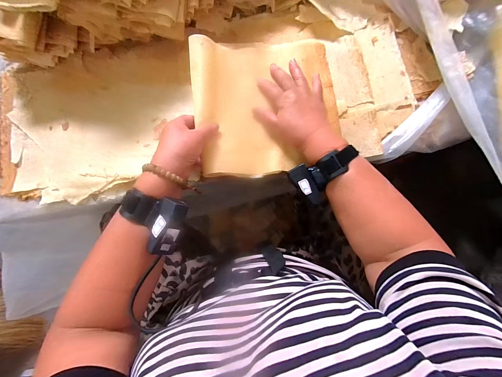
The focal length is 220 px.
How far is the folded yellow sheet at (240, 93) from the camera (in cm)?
39.2
